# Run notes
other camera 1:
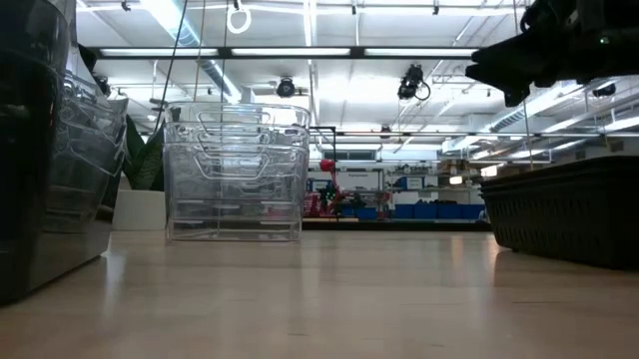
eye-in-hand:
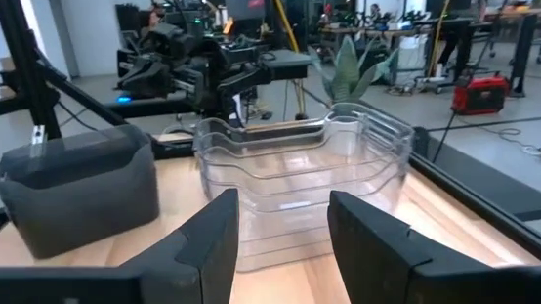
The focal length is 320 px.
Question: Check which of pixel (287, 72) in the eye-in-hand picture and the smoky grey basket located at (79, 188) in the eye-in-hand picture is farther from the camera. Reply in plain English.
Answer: For pixel (287, 72) in the eye-in-hand picture versus the smoky grey basket located at (79, 188) in the eye-in-hand picture, the deeper object is pixel (287, 72) in the eye-in-hand picture.

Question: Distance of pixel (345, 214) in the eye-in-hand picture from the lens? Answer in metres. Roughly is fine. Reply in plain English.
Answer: The range from the camera to pixel (345, 214) in the eye-in-hand picture is 0.09 m.

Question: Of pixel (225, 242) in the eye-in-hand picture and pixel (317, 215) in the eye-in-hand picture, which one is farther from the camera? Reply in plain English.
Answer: Out of pixel (317, 215) in the eye-in-hand picture and pixel (225, 242) in the eye-in-hand picture, the one further from the camera is pixel (317, 215) in the eye-in-hand picture.

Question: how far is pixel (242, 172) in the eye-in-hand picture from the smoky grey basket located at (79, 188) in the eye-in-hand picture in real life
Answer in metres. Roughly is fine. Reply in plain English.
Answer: The distance from the smoky grey basket located at (79, 188) in the eye-in-hand picture to pixel (242, 172) in the eye-in-hand picture is 0.30 m.

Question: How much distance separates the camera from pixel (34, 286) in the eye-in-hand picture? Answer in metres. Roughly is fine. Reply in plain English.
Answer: From the lens, pixel (34, 286) in the eye-in-hand picture is about 0.03 m away.

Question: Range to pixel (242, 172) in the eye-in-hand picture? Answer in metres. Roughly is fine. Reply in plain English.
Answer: The estimated depth of pixel (242, 172) in the eye-in-hand picture from the camera is 0.63 m.

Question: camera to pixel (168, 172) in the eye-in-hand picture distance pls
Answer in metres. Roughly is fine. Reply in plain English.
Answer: In camera coordinates, pixel (168, 172) in the eye-in-hand picture has a depth of 0.65 m.

